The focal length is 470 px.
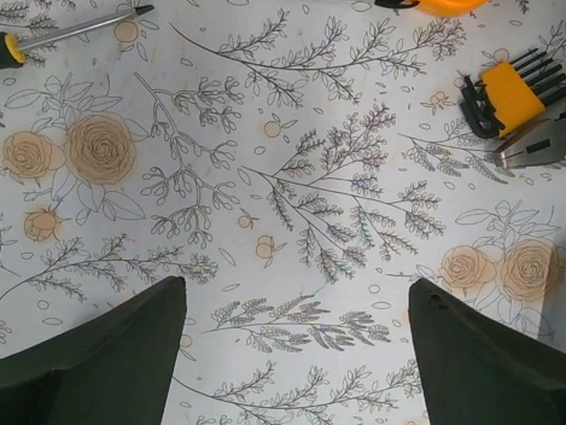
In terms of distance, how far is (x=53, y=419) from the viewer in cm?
7.3

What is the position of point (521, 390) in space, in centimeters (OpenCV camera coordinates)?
(3.8, 2.8, 7.1)

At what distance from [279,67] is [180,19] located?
0.191 feet

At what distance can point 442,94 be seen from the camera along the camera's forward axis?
260 mm

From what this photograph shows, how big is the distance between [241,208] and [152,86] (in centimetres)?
8.2

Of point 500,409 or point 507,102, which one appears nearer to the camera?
point 500,409

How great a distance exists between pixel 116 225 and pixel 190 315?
6.7 centimetres

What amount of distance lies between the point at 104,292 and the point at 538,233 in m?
0.26

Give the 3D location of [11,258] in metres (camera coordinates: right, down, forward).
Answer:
(-0.156, 0.027, 0.276)

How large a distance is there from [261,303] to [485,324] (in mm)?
187

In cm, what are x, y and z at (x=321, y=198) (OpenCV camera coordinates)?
(2.2, -0.8, 26.9)

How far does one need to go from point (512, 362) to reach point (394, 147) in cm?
19.6

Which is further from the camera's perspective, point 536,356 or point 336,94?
point 336,94

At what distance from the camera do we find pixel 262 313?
0.28 metres

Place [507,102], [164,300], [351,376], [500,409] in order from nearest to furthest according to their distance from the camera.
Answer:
[500,409] → [164,300] → [507,102] → [351,376]

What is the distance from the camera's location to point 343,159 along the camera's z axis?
0.872ft

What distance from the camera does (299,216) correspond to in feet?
0.89

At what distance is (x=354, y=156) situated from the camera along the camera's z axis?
0.27 meters

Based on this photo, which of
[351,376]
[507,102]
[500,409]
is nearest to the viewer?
[500,409]

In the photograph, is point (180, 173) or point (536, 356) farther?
point (180, 173)

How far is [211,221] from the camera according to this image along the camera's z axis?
10.68 inches

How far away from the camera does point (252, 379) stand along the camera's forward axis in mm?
284

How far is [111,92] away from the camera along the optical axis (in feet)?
0.86
